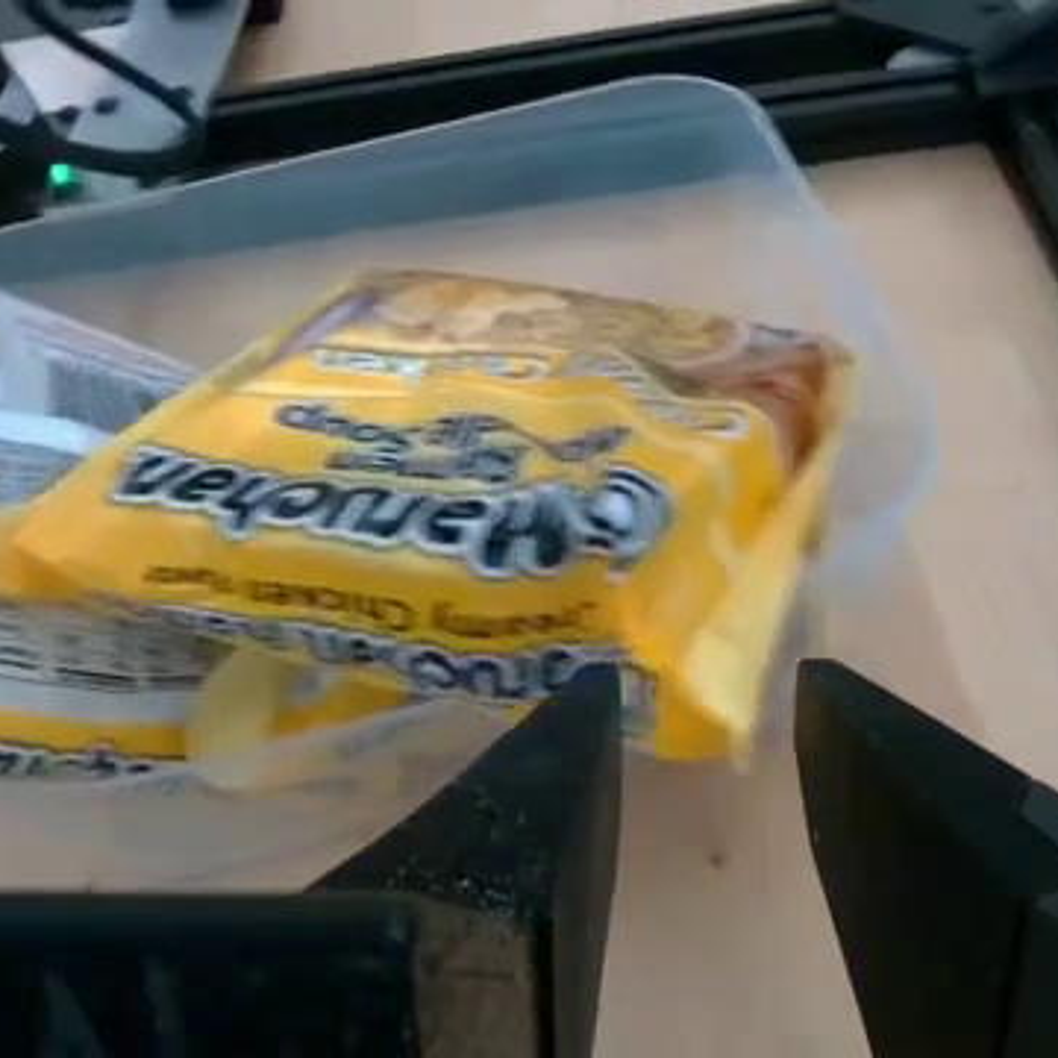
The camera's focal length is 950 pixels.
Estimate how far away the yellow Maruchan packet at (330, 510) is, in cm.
15.4
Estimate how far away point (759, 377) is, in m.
0.169
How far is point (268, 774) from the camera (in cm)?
17.4
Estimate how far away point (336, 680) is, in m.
0.172
